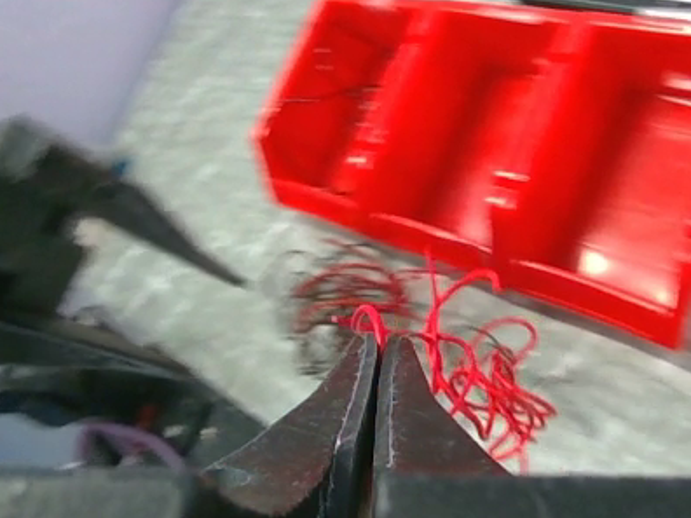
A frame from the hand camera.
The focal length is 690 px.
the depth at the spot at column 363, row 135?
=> It's roughly 50.2 centimeters from the lens.
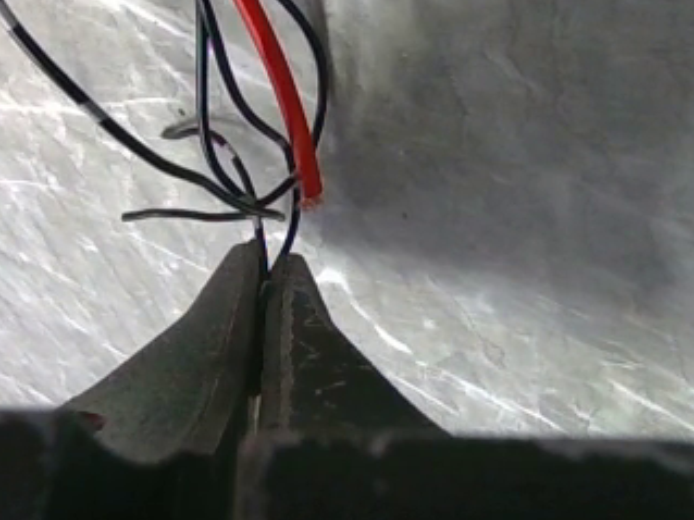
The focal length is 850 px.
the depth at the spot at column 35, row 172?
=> It's roughly 18.9 centimeters from the lens.
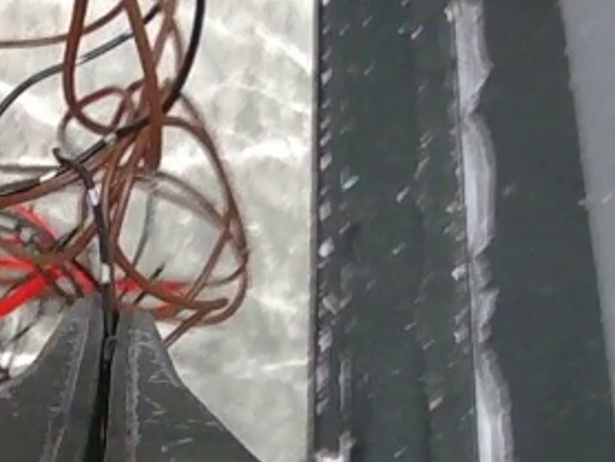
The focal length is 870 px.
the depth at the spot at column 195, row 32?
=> It's roughly 36.9 centimeters from the lens.
